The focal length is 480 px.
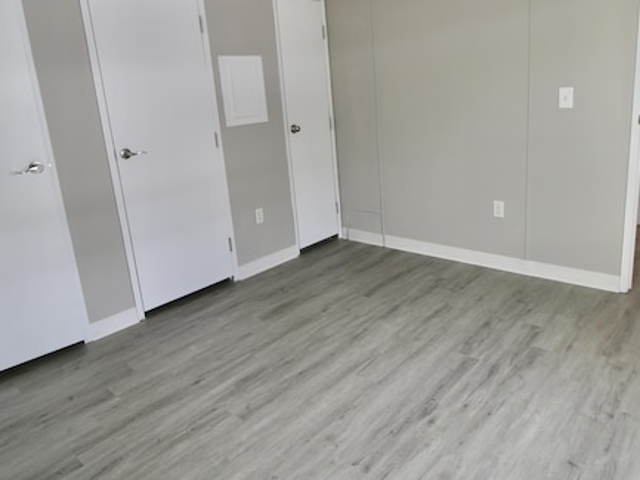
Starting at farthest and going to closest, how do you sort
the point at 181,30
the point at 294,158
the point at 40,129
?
the point at 294,158, the point at 181,30, the point at 40,129

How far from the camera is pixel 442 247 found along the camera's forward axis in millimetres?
3835

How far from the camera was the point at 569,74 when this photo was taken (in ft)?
9.47

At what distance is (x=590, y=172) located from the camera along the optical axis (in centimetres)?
296

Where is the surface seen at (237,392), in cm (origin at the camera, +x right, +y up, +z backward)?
(-40, -74, -239)

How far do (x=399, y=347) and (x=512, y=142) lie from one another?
1660 millimetres

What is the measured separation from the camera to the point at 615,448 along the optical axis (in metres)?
1.81

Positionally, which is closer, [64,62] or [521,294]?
[64,62]

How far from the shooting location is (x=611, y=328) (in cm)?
262

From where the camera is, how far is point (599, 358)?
2369 millimetres

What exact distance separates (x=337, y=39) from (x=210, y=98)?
1.37 metres

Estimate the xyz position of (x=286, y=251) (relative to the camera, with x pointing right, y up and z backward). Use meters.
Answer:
(-0.28, -0.09, -4.06)

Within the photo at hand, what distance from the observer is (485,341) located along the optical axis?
2.60 meters

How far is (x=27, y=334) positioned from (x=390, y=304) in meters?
2.13

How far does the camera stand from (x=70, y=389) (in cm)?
256

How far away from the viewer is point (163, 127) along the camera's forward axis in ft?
10.1

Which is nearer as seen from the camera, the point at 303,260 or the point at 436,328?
the point at 436,328

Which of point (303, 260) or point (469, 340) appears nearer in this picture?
point (469, 340)

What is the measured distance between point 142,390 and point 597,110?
3.03 metres

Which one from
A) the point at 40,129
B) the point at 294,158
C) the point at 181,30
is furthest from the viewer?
the point at 294,158

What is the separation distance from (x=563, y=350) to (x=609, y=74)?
5.37 feet

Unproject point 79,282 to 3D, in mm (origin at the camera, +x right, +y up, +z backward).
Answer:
(-1419, -248, -2881)

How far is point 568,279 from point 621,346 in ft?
2.70
